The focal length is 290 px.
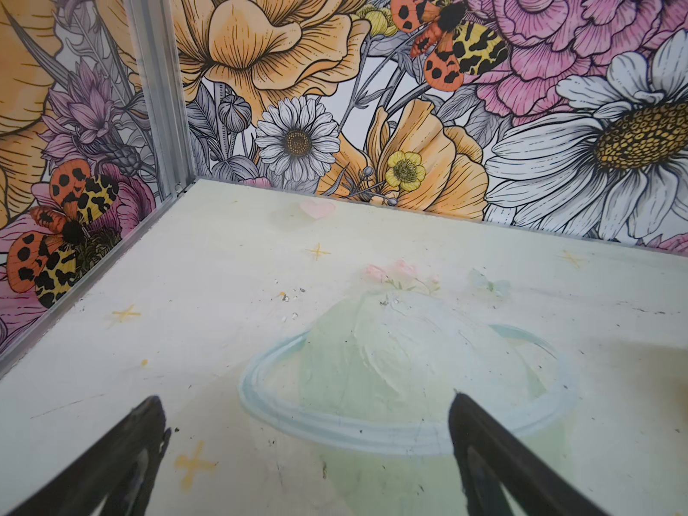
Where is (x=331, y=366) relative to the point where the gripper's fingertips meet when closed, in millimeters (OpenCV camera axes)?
(1, 32, 139)

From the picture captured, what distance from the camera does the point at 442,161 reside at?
44.2 cm

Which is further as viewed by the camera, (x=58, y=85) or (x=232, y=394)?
(x=58, y=85)

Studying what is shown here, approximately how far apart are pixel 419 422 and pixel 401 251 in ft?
0.626

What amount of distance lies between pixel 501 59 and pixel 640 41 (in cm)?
13.9

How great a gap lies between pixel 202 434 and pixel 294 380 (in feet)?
0.225

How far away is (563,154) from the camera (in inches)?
16.87

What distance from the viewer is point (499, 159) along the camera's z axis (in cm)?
43.6

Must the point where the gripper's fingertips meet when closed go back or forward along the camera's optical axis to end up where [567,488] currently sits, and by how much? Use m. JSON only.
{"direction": "back", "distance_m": 0.027}

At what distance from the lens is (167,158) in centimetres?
41.7

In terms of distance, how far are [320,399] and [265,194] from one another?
0.970 feet

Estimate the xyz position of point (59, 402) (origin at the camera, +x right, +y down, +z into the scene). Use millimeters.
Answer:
(-189, 90, 173)

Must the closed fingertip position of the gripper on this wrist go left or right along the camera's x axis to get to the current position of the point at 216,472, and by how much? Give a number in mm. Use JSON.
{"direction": "left", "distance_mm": 64}

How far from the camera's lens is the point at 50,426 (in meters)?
0.163

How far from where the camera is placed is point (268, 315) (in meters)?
0.258

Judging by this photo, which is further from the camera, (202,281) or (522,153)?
(522,153)

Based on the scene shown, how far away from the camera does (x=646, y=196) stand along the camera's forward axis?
18.13 inches

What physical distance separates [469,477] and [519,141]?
0.437 m

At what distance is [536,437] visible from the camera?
0.737ft

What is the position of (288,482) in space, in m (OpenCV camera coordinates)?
(-0.034, 0.124, 0.172)

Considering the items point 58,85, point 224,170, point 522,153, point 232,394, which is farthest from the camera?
point 224,170

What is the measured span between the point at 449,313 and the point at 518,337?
6.2 cm

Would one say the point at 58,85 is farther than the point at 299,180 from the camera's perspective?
No

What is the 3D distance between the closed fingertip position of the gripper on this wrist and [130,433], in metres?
0.050

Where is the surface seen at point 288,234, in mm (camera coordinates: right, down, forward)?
(-71, -28, 354)

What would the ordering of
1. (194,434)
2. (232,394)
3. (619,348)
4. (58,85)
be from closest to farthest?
(194,434) → (232,394) → (58,85) → (619,348)

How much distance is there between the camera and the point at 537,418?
0.235m
